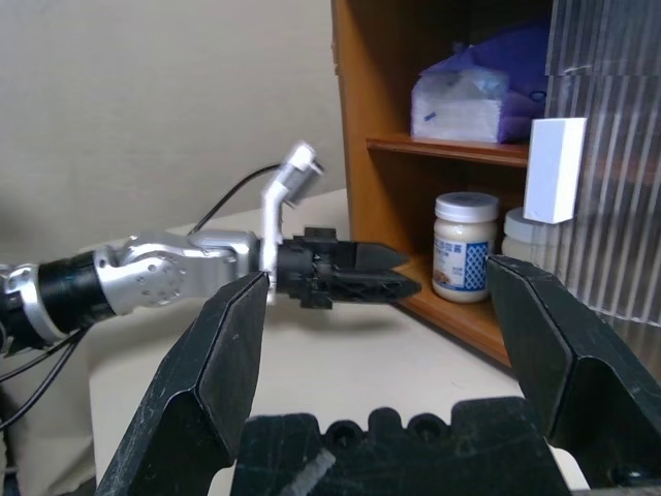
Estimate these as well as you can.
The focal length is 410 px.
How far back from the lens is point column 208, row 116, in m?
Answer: I'd say 0.84 m.
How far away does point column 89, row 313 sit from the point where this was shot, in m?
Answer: It's about 0.28 m away.
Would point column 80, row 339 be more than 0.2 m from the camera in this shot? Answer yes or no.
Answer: yes
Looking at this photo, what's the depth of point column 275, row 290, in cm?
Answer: 31 cm.
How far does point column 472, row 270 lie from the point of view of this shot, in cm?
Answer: Roughly 33 cm from the viewpoint.
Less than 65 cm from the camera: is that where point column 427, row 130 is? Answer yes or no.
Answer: yes
